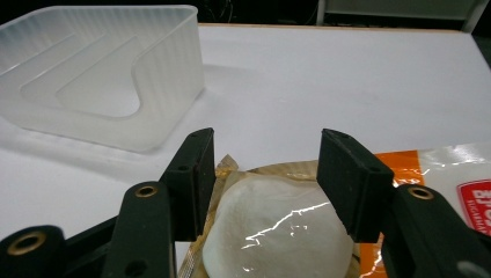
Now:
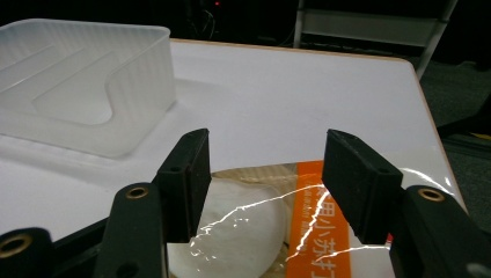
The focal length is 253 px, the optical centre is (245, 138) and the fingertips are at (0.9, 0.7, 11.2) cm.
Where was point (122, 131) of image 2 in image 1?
[150, 123]
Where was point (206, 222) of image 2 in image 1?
[256, 230]
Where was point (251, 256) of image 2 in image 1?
[315, 272]
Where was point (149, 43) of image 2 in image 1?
[175, 24]
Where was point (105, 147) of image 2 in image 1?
[133, 141]
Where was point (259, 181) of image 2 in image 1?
[311, 178]
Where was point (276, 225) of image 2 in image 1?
[341, 233]
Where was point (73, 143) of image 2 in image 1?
[100, 137]
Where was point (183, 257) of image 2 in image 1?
[233, 273]
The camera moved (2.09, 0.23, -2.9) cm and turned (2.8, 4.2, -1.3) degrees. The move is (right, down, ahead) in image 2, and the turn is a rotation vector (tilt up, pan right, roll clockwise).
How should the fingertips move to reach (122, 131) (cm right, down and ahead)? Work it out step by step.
Match in image 1: (150, 123)
Lens distortion: small
Without the rotation = (150, 123) rotated by (-2.8, -4.2, 1.3) degrees = (129, 133)
Disparity in x = 129 - 122 = 7 px, too small to triangulate
Depth by eye ~ 24.6 cm
Right of the camera = (x - centre x) * depth / focal length = (122 - 245) * 24.6 / 253 = -12.0 cm
Down from the camera = (y - centre y) * depth / focal length = (131 - 138) * 24.6 / 253 = -0.7 cm
Offset = (right, down, depth) - fingertips = (-12.0, -0.7, 24.6) - (0.9, 0.7, 11.2) = (-12.9, -1.4, 13.4) cm
Between the fingers? no
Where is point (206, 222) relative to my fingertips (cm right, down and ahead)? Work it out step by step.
Match in image 1: (256, 230)
Lens distortion: small
Without the rotation = (256, 230) rotated by (-2.8, -4.2, 1.3) degrees = (235, 244)
Disparity in x = 235 - 206 = 29 px
Pixels from centre = 235 - 245 = -10 px
Depth = (focal length * move right - pixels from centre * move ahead) / disparity = (253 * 2.09 - (-10) * (-2.9)) / 29 = (528.77 - 29) / 29 = 499.77 / 29 = 17.2 cm
Right of the camera = (x - centre x) * depth / focal length = (206 - 245) * 17.2 / 253 = -2.7 cm
Down from the camera = (y - centre y) * depth / focal length = (222 - 138) * 17.2 / 253 = 5.7 cm
Offset = (right, down, depth) - fingertips = (-2.7, 5.7, 17.2) - (0.9, 0.7, 11.2) = (-3.6, 5.0, 6.0) cm
Between the fingers? no
